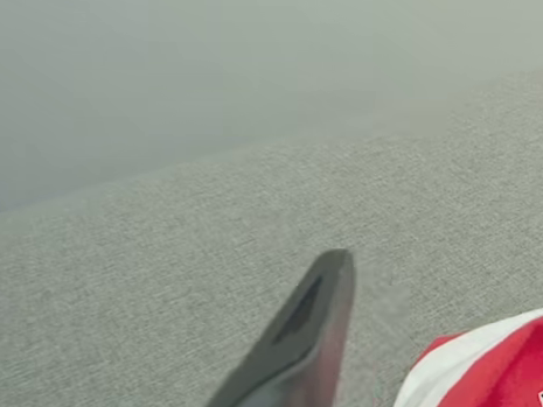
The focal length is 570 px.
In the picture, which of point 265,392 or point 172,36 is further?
point 172,36

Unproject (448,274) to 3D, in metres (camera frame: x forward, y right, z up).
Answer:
(0.265, 0.084, -0.034)

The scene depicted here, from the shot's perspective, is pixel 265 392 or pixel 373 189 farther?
pixel 373 189

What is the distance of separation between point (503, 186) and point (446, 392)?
183mm

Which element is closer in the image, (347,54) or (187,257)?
(187,257)

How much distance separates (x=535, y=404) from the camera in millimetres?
174

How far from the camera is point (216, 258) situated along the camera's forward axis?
29.3cm

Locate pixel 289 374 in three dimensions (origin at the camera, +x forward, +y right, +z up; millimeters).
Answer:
(80, 2, -24)

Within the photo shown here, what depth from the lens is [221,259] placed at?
0.293 m

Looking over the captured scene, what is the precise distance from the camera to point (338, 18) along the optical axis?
2.246 ft

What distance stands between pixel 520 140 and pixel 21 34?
1.436 feet

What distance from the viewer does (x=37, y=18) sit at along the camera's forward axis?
0.572m

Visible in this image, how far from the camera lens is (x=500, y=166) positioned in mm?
340

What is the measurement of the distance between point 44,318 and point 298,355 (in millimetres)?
216

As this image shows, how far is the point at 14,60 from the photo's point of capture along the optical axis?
583 mm

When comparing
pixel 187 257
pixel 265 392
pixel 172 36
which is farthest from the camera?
pixel 172 36

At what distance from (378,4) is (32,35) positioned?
36.2cm

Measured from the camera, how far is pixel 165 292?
0.278 metres

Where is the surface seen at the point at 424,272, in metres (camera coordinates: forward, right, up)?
(0.268, 0.072, -0.033)

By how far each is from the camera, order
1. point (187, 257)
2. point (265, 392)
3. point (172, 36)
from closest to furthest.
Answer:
1. point (265, 392)
2. point (187, 257)
3. point (172, 36)

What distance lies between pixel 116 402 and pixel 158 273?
0.233 ft

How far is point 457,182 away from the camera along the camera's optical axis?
0.328 meters

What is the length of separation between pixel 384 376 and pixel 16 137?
500 millimetres
